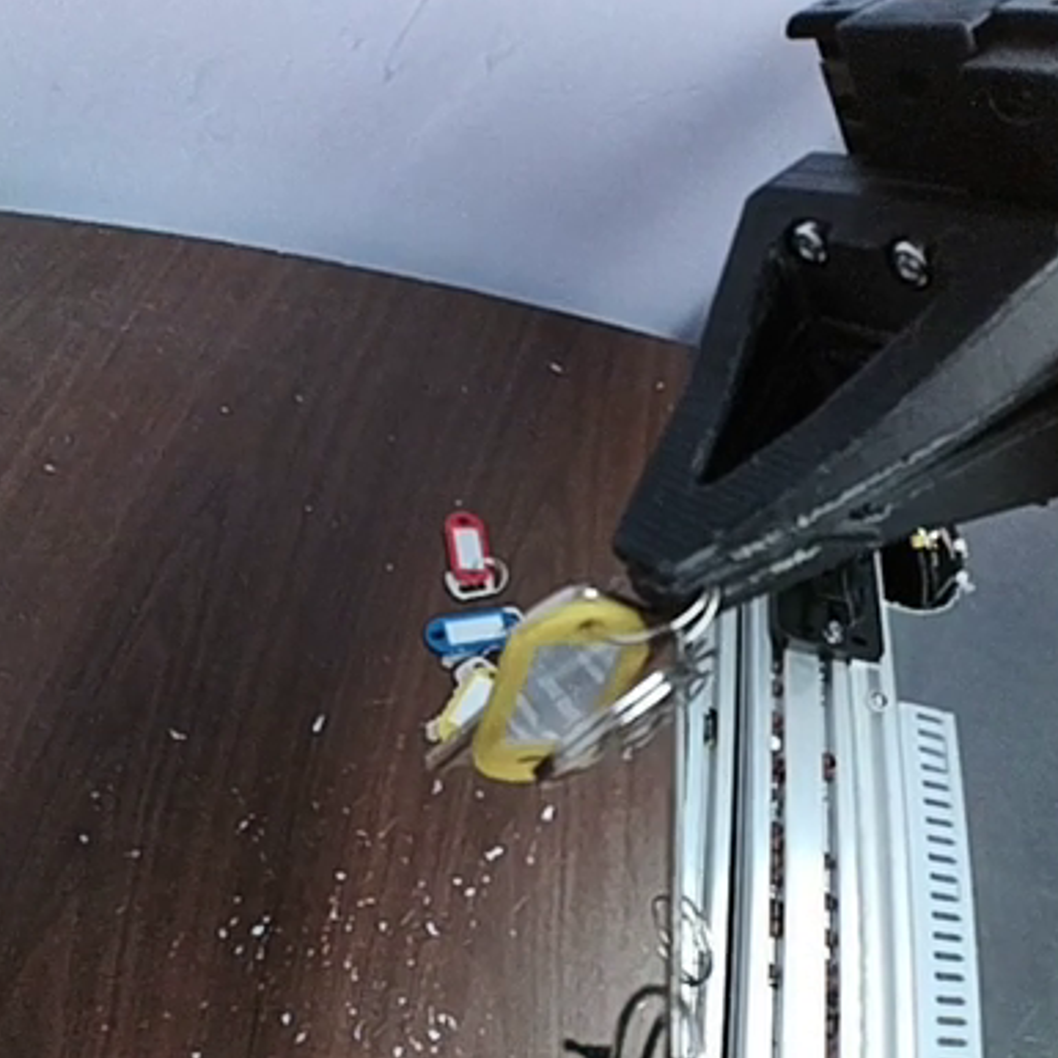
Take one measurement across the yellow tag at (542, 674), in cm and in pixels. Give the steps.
Physical span ≈ 1.6 cm
Endpoints: (508, 639), (584, 719)
Span in the image = √((584 - 508)² + (719 - 639)²) = 110 px
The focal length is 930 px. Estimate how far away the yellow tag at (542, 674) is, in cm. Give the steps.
Distance from the camera = focal length × physical span / span in the image = 930 × 1.6 / 110 = 13.5 cm
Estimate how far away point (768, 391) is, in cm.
14.7
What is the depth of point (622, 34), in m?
0.523
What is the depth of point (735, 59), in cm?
53.1
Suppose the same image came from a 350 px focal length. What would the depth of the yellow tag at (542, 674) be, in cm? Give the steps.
Distance from the camera = focal length × physical span / span in the image = 350 × 1.6 / 110 = 5.1 cm
